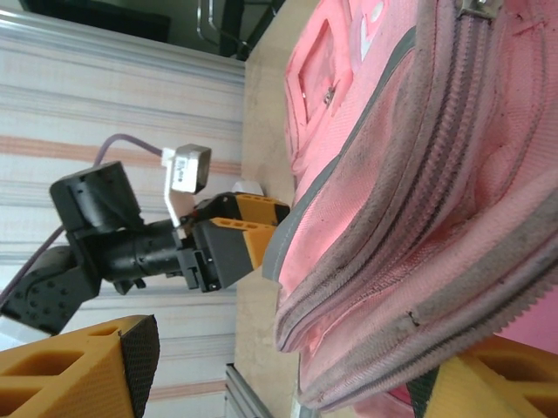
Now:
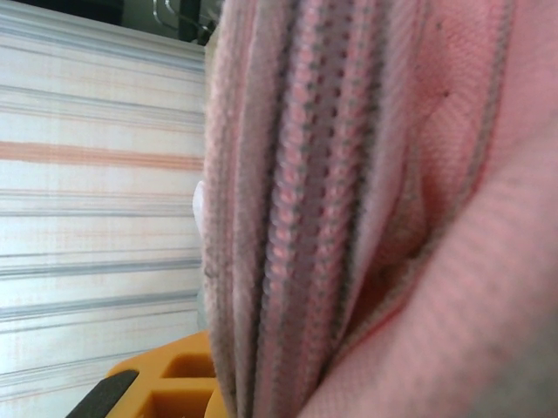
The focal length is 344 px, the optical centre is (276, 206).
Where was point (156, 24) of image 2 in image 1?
[199, 40]
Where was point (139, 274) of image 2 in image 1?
hidden
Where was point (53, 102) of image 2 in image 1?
[112, 110]
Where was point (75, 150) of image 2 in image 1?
[127, 153]
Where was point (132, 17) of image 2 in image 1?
[178, 34]
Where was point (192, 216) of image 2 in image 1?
hidden
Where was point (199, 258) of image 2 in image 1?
hidden
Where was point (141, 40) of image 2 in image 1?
[189, 56]
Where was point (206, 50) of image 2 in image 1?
[246, 66]
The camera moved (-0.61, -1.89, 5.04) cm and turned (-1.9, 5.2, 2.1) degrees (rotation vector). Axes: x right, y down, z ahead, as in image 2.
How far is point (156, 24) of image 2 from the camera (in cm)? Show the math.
Match in image 1: (199, 40)
Lens distortion: small
Without the rotation = (199, 40) rotated by (1.9, -5.2, -2.1) degrees = (157, 25)
Disparity in x = 157 - 156 = 1 px, too small to triangulate
Depth by eye ≈ 270.3 cm
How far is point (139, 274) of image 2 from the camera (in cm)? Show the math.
Match in image 1: hidden, so can't triangulate
Depth by eye ≈ 71.9 cm
